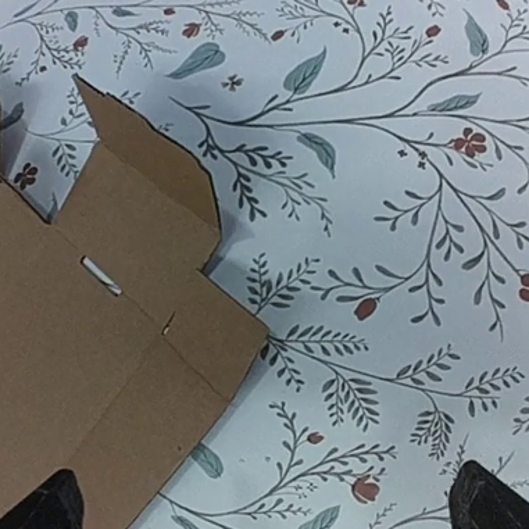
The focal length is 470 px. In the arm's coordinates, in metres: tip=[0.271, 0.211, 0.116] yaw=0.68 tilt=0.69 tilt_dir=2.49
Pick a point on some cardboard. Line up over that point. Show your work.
Cardboard: at (18, 372)
Spot straight below the gripper: (313, 430)
Offset right in the image ~ -0.156 m
Offset up in the image ~ 0.023 m
Image right, in the arm's axes = (cos(yaw), sin(yaw)) = (cos(0.68), sin(0.68)) = (0.778, 0.629)
Image up, in the arm's axes = (-sin(yaw), cos(yaw)) = (-0.629, 0.778)
Move = offset right * image right + offset up * image up = -0.156 * (0.778, 0.629) + 0.023 * (-0.629, 0.778) = (-0.136, -0.080) m
New position = tip + move = (0.271, 0.211) + (-0.136, -0.080) = (0.135, 0.131) m
Distance to move = sqrt((-0.136)**2 + (-0.080)**2) = 0.158 m
Lined up already (within 0.02 m)? 0.158 >= 0.02, so no
